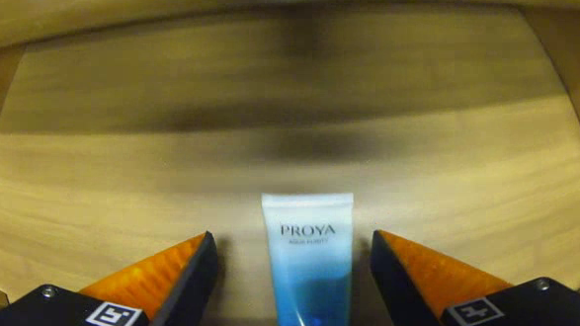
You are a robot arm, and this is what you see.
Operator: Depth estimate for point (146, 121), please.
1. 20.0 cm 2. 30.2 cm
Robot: 1
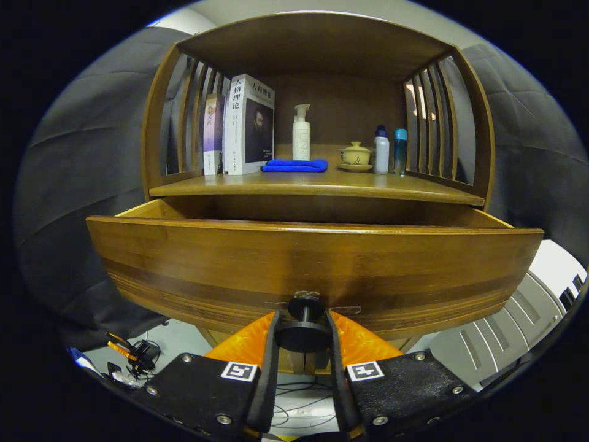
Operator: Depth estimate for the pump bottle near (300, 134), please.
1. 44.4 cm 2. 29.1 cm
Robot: 1
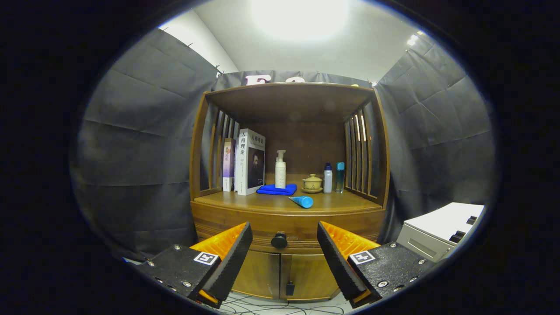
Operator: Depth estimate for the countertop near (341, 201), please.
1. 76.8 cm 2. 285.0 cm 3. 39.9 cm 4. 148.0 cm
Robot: 3
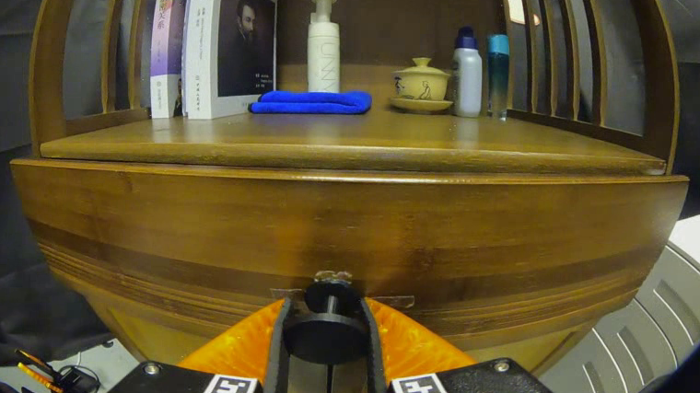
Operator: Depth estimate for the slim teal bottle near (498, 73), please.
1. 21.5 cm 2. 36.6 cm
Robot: 2
